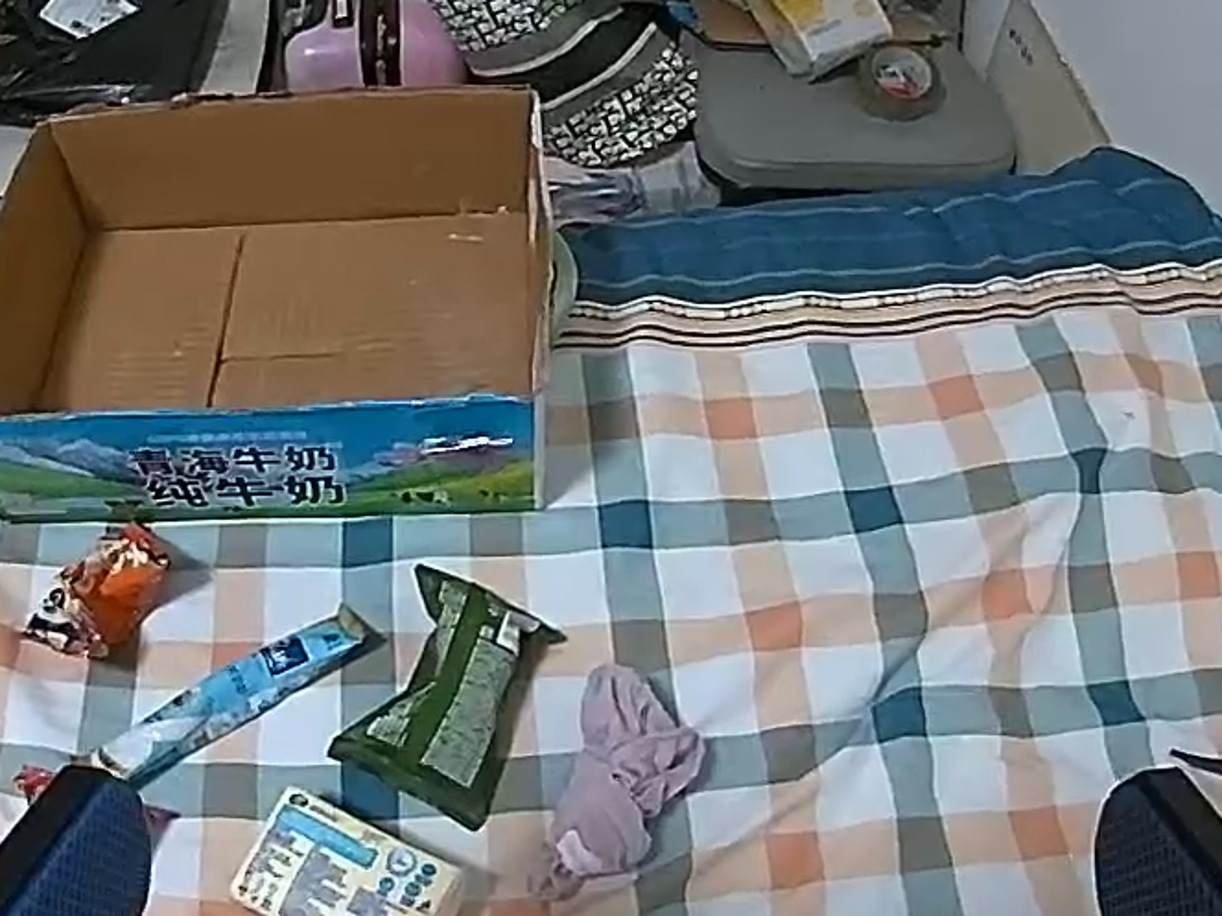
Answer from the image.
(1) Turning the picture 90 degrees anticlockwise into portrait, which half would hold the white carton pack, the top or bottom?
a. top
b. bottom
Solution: b. bottom
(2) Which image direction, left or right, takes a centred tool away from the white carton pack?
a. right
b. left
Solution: a. right
